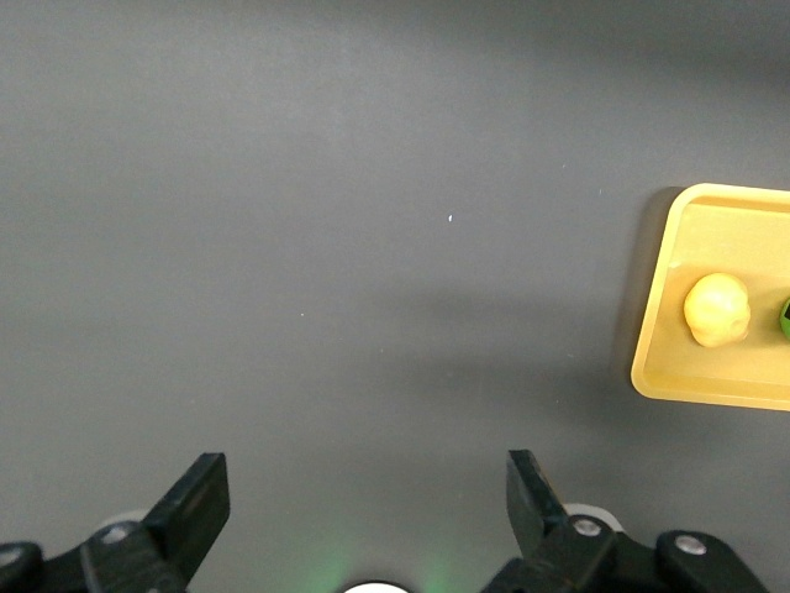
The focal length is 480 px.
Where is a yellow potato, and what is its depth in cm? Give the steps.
Location: (717, 309)
Opposite edges: (712, 275), (722, 344)
Size in pixels = √((722 - 712)² + (344 - 275)²) = 70 px
Physical size ≈ 8.3 cm
Distance from the camera = focal length × physical size / size in pixels = 480 × 8.3 / 70 = 56.9 cm
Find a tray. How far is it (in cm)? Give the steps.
Location: (728, 229)
Opposite edges: (709, 402), (729, 185)
Size in pixels = √((729 - 709)² + (402 - 185)²) = 218 px
Physical size ≈ 26.8 cm
Distance from the camera = focal length × physical size / size in pixels = 480 × 26.8 / 218 = 59.0 cm
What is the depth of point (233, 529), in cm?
69.7
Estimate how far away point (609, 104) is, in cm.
53.4
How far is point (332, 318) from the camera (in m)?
0.608
